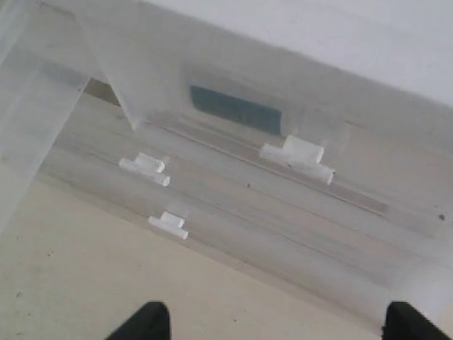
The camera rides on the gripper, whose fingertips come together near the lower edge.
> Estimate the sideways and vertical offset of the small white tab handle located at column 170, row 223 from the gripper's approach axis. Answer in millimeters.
left: 73 / down: 51
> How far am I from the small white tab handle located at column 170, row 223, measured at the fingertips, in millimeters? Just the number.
219
